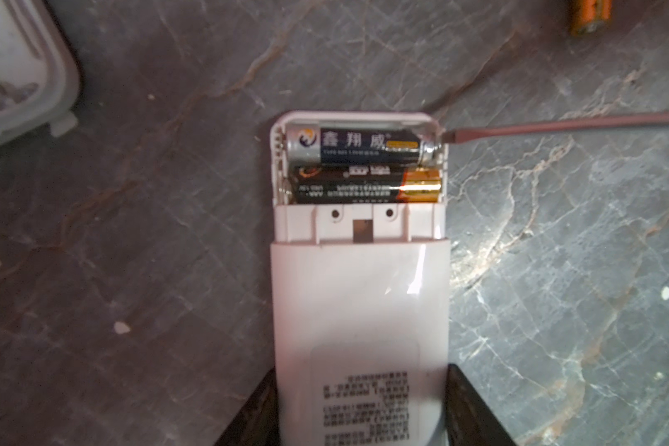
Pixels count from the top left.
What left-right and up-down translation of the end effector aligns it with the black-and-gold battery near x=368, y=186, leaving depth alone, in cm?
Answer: 0.3 cm to the right and 6.0 cm up
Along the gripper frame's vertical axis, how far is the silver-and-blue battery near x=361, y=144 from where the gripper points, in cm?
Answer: 7.0 cm up
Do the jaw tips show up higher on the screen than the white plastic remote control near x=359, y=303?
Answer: no
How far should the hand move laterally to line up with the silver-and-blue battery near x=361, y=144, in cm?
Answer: 0.1 cm to the right
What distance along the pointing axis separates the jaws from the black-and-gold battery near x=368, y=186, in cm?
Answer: 1.6 cm
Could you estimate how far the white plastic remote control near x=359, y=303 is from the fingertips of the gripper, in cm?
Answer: 3.2 cm
